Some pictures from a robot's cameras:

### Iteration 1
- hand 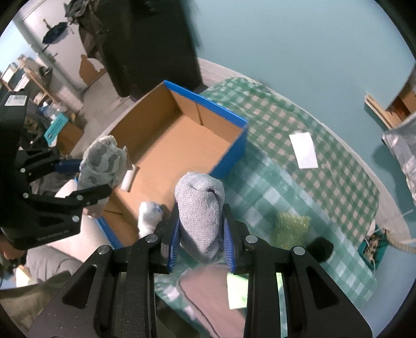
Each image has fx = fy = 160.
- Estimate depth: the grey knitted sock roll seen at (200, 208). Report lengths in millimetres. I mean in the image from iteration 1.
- 96 mm

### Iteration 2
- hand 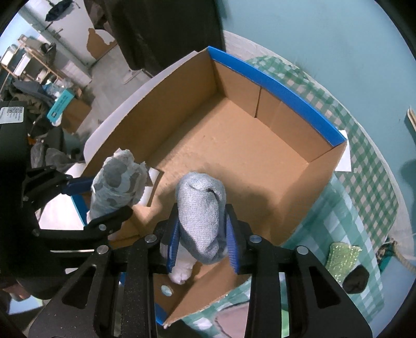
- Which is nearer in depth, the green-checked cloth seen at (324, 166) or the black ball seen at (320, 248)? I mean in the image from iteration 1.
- the black ball
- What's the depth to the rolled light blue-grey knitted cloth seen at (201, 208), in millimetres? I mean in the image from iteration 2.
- 96 mm
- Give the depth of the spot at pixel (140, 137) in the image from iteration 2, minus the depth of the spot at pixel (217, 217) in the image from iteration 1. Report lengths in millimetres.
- 134 mm
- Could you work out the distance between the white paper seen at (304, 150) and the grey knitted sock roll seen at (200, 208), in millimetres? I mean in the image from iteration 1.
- 741 mm
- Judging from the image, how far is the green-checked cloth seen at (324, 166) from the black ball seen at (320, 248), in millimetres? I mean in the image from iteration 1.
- 559 mm
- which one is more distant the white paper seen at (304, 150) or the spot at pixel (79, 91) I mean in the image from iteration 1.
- the spot at pixel (79, 91)
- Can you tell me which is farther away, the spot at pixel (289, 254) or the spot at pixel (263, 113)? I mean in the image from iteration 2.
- the spot at pixel (263, 113)
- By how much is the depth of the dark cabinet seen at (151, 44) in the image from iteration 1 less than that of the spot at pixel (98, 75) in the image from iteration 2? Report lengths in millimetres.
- 901 mm
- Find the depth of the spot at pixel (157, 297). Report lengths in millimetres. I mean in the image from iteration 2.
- 157 mm
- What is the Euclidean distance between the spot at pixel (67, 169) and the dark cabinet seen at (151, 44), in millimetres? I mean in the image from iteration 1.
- 843 mm
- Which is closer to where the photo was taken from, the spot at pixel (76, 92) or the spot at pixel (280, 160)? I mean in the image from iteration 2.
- the spot at pixel (280, 160)
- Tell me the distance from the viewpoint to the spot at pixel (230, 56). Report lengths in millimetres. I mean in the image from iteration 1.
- 753 mm
